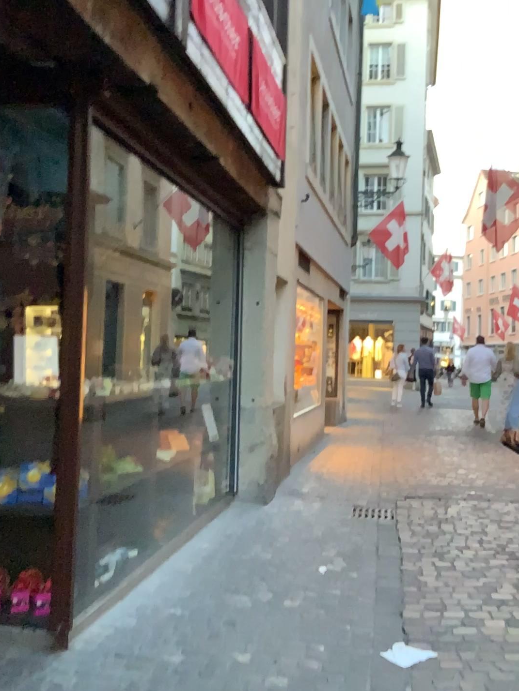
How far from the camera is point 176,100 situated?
413 cm

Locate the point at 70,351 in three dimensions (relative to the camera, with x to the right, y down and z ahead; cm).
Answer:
(-83, 3, 344)

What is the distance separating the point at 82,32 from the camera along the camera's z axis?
3027 millimetres

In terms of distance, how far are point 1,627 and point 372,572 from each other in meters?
2.21

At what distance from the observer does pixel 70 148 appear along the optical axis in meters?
3.43

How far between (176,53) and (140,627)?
2.85m

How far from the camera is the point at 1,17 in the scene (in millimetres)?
2805

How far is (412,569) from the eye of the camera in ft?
16.0

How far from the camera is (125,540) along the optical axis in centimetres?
467

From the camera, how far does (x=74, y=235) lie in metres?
3.43

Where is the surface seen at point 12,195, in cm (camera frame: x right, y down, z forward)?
(-135, -83, 429)

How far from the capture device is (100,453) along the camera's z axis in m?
4.50

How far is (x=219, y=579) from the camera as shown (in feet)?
15.1

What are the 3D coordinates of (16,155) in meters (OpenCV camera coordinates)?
(-1.23, -0.97, 3.96)
